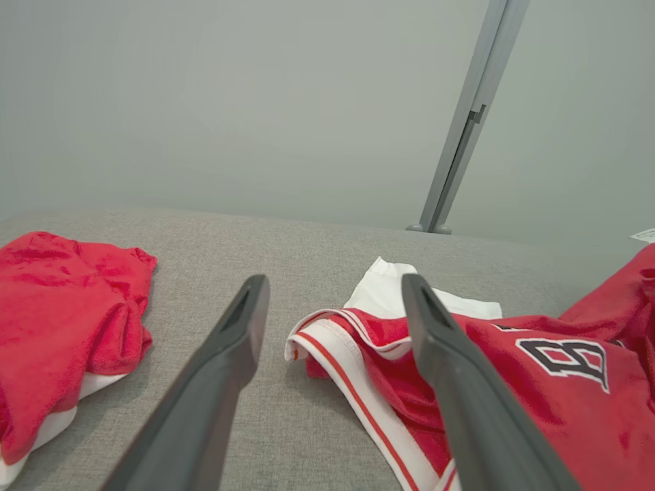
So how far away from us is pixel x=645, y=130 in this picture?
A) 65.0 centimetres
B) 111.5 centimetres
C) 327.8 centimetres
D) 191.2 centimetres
A
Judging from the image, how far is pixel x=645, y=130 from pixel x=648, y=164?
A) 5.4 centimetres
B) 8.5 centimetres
B
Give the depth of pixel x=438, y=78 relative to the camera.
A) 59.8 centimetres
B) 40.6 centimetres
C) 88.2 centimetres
A
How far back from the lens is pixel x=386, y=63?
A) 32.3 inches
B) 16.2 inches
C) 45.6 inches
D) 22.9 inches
D
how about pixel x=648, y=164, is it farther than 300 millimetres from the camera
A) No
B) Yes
B
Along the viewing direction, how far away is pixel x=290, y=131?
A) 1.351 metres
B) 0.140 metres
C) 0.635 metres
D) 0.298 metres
C
